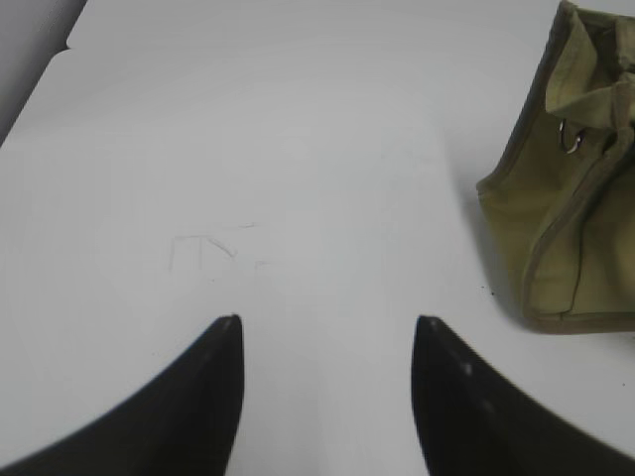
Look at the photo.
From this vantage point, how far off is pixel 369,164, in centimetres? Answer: 36.1 centimetres
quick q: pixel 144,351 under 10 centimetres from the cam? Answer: No
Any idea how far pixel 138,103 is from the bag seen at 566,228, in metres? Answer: 0.336 metres
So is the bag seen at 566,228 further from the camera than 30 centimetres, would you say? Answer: No
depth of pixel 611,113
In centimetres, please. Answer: 19.7 centimetres
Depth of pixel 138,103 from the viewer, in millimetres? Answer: 407 millimetres
